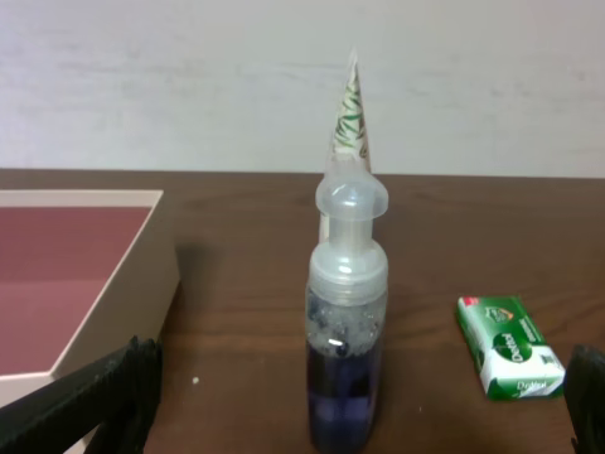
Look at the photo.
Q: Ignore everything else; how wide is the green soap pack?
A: 0.055 m.
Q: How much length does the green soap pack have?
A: 0.085 m.
